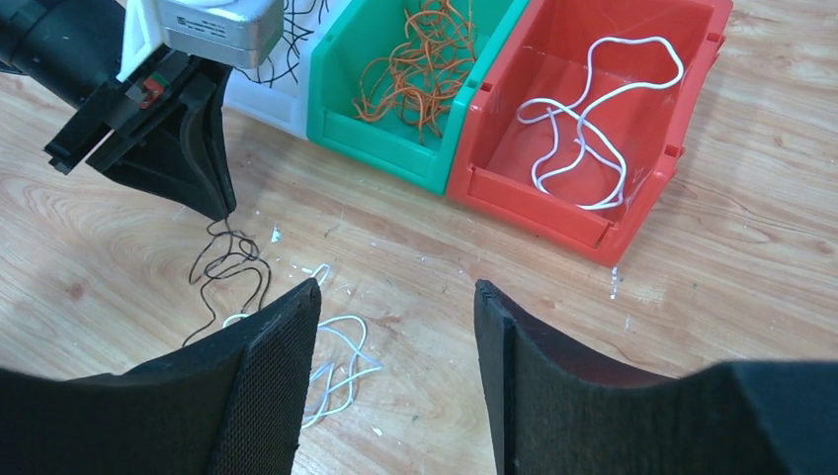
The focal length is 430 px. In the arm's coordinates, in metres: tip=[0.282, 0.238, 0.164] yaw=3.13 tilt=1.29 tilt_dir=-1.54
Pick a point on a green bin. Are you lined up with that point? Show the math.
Green bin: at (382, 143)
Going straight down, the gripper lands at: (437, 356)
Offset right in the picture ≈ -0.033 m
Offset up in the picture ≈ 0.141 m
Picture right, in the arm's axes = (cos(yaw), sin(yaw)) = (cos(3.13), sin(3.13)) = (-1.000, 0.012)
Picture up, in the arm's axes = (-sin(yaw), cos(yaw)) = (-0.012, -1.000)
Move = offset right · picture right + offset up · picture up = -0.033 · (-1.000, 0.012) + 0.141 · (-0.012, -1.000) = (0.031, -0.141) m
New position = tip + move = (0.282, 0.238) + (0.031, -0.141) = (0.313, 0.097) m
Length of the move = √(0.031² + (-0.141)²) = 0.144 m
Lined up (within 0.02 m)? 0.144 ≥ 0.02, so no
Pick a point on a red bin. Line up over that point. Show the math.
Red bin: at (501, 150)
Going straight down, the gripper lands at: (437, 356)
Offset right in the picture ≈ 0.053 m
Offset up in the picture ≈ 0.154 m
Picture right, in the arm's axes = (cos(yaw), sin(yaw)) = (cos(3.13), sin(3.13)) = (-1.000, 0.012)
Picture up, in the arm's axes = (-sin(yaw), cos(yaw)) = (-0.012, -1.000)
Move = offset right · picture right + offset up · picture up = 0.053 · (-1.000, 0.012) + 0.154 · (-0.012, -1.000) = (-0.055, -0.153) m
New position = tip + move = (0.282, 0.238) + (-0.055, -0.153) = (0.227, 0.085) m
Length of the move = √((-0.055)² + (-0.153)²) = 0.163 m
Lined up to begin with (within 0.02 m)? 0.163 ≥ 0.02, so no
